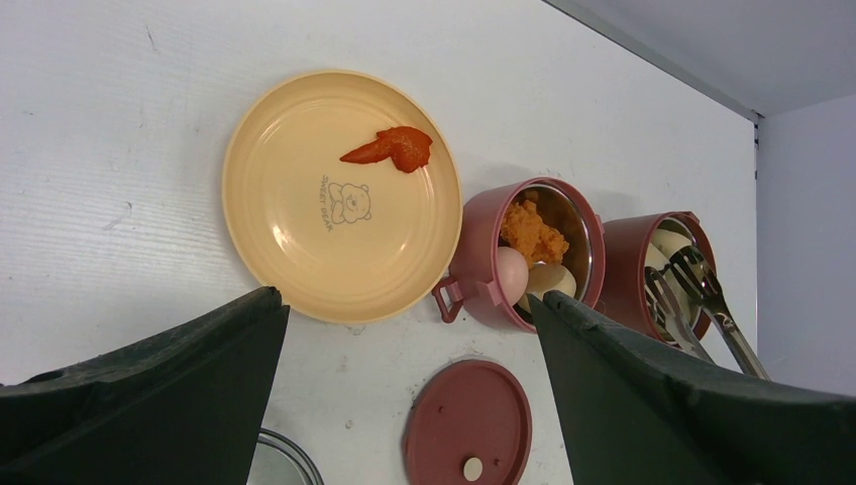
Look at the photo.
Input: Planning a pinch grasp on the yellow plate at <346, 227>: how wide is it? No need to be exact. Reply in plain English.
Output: From the image, the width of the yellow plate at <346, 227> is estimated at 196 mm.
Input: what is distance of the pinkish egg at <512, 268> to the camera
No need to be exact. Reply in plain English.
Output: The photo places the pinkish egg at <512, 268> at a depth of 400 mm.
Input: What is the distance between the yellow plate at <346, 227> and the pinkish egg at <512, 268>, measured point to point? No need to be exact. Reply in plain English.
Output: The vector from the yellow plate at <346, 227> to the pinkish egg at <512, 268> has a length of 153 mm.
